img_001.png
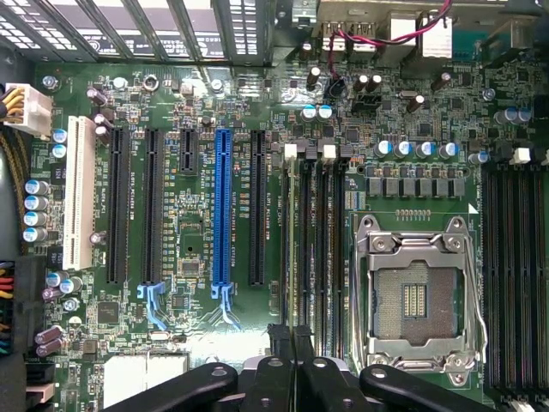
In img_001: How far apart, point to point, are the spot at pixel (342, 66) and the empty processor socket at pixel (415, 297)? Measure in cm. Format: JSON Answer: {"result_cm": 14.8}
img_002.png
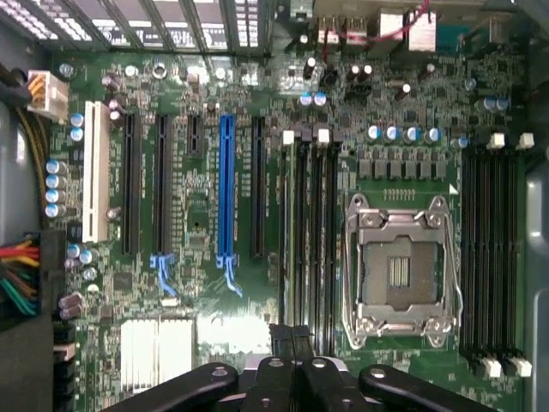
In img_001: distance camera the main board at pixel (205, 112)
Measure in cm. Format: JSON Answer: {"result_cm": 20.6}
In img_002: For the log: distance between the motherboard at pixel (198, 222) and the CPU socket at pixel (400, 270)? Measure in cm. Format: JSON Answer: {"result_cm": 13.9}
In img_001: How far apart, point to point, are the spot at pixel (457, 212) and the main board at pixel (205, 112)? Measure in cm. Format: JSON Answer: {"result_cm": 16.7}
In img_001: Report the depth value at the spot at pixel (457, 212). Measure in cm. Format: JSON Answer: {"result_cm": 20.9}
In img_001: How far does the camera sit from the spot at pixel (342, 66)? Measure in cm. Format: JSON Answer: {"result_cm": 20.9}
